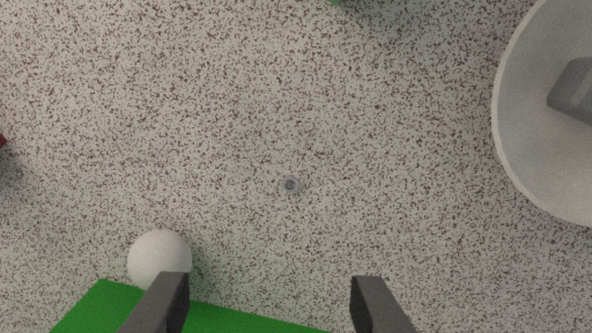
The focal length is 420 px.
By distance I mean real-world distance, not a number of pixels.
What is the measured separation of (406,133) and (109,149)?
0.608 feet

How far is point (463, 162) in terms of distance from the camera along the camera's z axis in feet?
0.85

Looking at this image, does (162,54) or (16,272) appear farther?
(16,272)

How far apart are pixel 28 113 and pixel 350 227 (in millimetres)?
218

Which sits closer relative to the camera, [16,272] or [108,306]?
[108,306]

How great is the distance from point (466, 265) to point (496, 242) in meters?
0.02

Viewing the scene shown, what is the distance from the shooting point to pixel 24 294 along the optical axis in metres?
0.28

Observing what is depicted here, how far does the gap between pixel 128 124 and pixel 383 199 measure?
16.6cm

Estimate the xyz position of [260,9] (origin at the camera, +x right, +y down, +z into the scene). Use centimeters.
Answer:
(-2.0, -8.9, 24.1)

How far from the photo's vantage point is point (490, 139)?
0.26m

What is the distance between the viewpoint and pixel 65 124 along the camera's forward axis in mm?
256

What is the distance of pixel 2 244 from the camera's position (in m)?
0.28

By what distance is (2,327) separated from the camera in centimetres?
29.1

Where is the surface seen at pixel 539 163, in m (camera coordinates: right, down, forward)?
(0.138, -0.001, 0.248)

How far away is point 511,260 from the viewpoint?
0.900ft

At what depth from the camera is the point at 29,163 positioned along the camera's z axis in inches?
10.33
